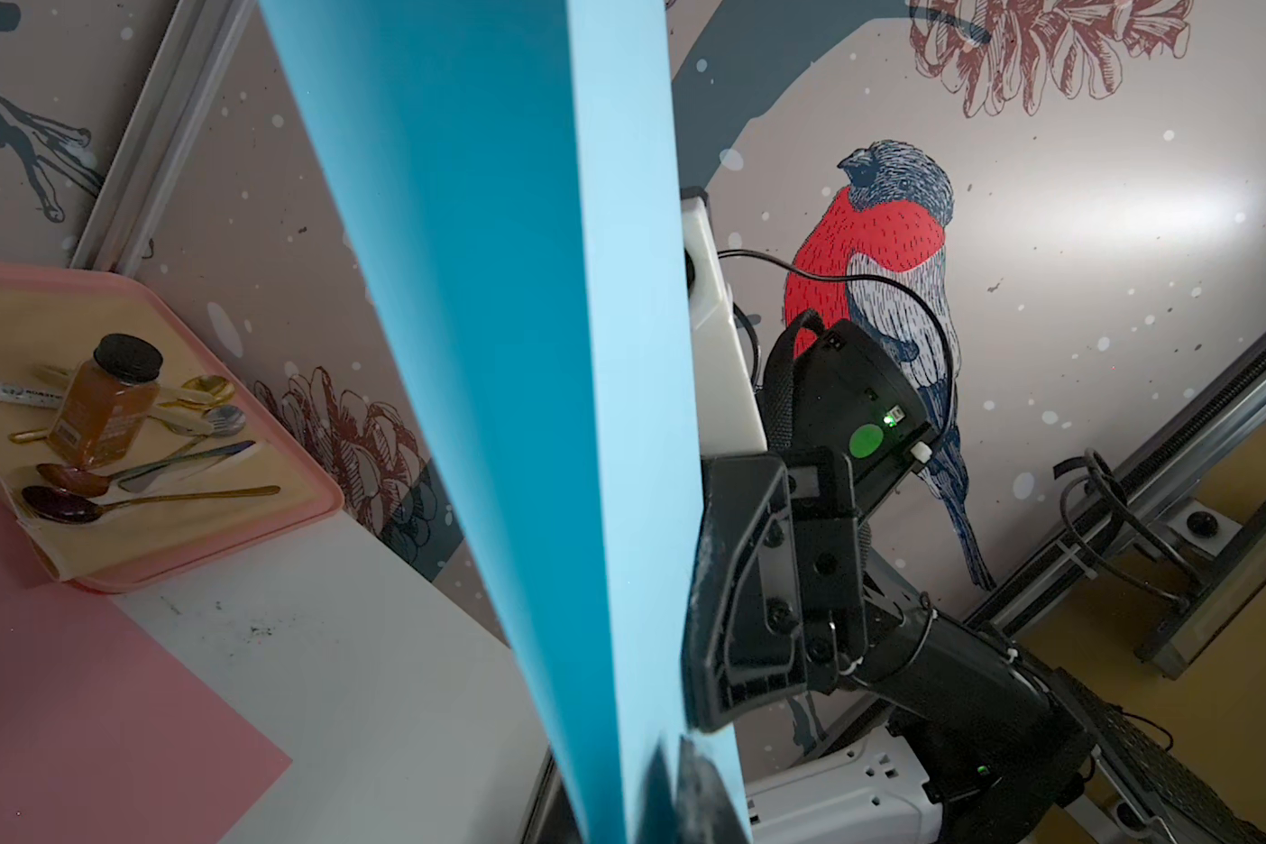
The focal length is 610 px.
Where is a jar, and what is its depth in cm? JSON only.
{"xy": [113, 390], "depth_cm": 48.7}
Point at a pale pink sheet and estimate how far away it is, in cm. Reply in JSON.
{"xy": [17, 770], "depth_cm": 35.4}
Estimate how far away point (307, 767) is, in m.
0.46
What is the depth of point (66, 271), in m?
0.65
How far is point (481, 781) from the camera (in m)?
0.55
